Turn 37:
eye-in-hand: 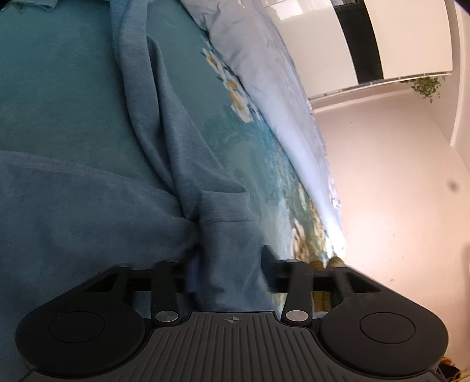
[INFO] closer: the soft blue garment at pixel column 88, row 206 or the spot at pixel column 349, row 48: The soft blue garment at pixel column 88, row 206.
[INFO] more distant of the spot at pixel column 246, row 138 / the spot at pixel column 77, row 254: The spot at pixel column 246, row 138.
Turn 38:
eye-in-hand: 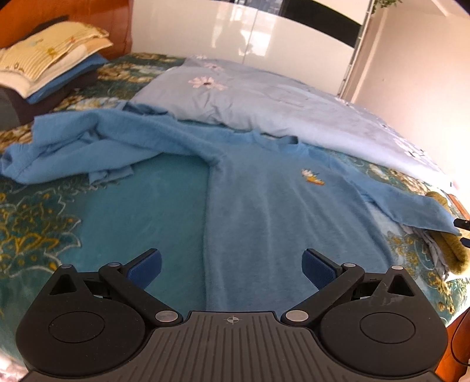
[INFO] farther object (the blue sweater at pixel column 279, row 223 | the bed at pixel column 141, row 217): The blue sweater.
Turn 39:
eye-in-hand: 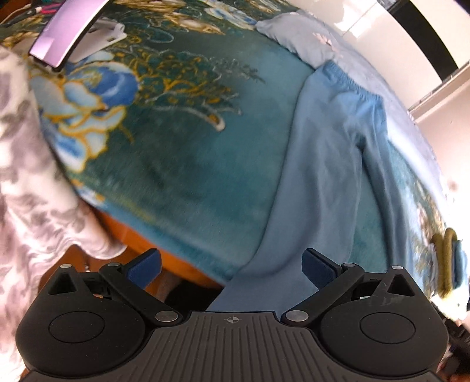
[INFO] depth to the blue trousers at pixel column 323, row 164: 30.5 centimetres.
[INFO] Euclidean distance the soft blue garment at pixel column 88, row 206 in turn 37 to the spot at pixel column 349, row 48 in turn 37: 207.9 centimetres.
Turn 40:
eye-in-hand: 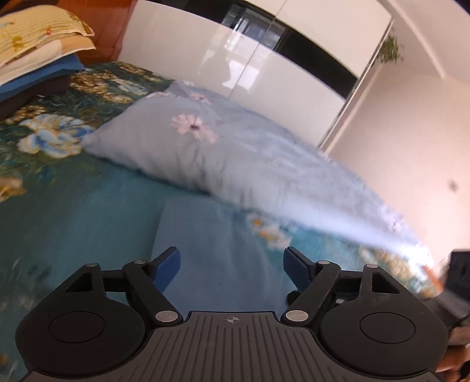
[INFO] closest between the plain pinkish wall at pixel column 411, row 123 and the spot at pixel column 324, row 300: The spot at pixel column 324, row 300.
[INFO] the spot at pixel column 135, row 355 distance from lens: 4.2 centimetres.
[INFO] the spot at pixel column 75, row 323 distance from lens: 4.7 centimetres.
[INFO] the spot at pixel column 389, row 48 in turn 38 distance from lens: 201.0 centimetres.
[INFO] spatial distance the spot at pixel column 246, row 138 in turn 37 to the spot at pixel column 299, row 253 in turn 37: 29.3 centimetres.
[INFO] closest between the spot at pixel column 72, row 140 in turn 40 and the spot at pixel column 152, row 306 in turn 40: The spot at pixel column 152, row 306 in turn 40.
